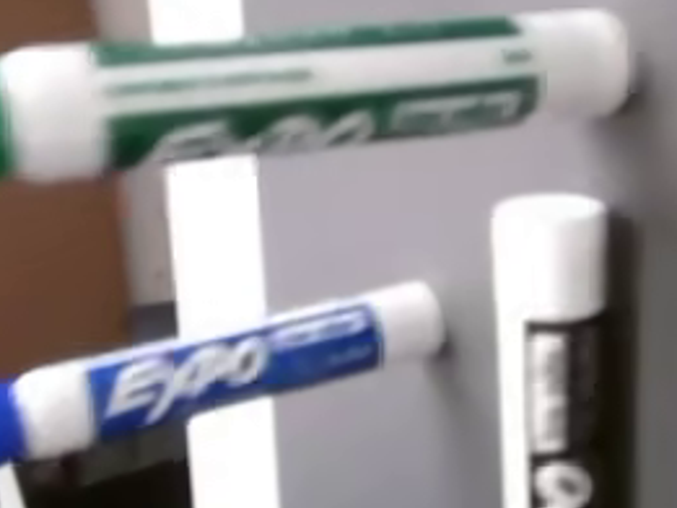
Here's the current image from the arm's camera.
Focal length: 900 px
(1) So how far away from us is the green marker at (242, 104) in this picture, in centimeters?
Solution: I'd estimate 11.5 cm.
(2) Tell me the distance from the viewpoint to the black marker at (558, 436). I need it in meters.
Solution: Approximately 0.150 m.
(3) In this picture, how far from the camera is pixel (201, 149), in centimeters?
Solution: Pixel (201, 149) sits about 11.7 cm away.
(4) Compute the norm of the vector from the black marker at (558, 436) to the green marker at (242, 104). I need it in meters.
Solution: The distance is about 0.078 m.
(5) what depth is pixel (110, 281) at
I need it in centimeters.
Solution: Around 65.1 cm.
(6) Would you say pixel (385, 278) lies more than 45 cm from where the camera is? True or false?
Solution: False
